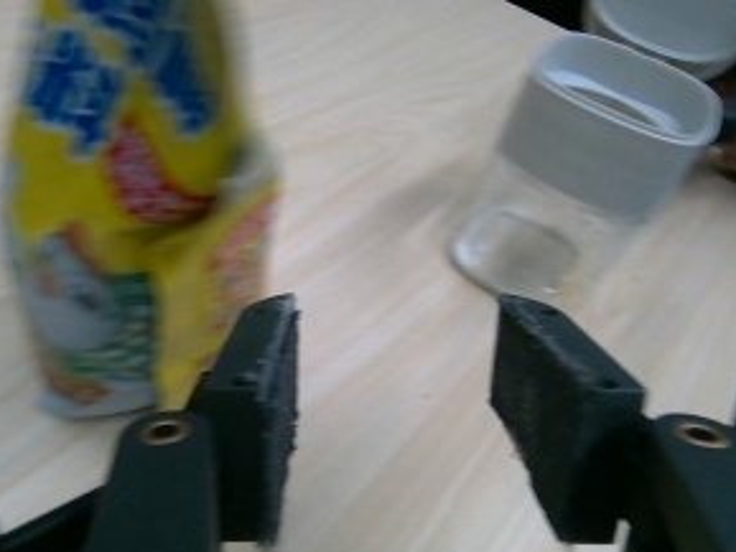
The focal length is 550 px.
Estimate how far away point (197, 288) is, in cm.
14.3
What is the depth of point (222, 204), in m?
0.131
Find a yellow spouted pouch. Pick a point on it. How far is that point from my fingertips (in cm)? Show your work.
Where the fingertips would meet: pixel (396, 341), depth ≈ 11.4 cm
Yellow spouted pouch: pixel (141, 171), depth ≈ 12.2 cm
Ahead = object depth - fingertip depth = 12.2 - 11.4 = 0.8 cm
Right of the fingertips ≈ -5.5 cm
Down from the fingertips ≈ -3.7 cm
Total distance = sqrt(ahead^2 + right^2 + down^2) = sqrt(0.8^2 + (-5.5)^2 + (-3.7)^2) = 6.7 cm
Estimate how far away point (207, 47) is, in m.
0.112
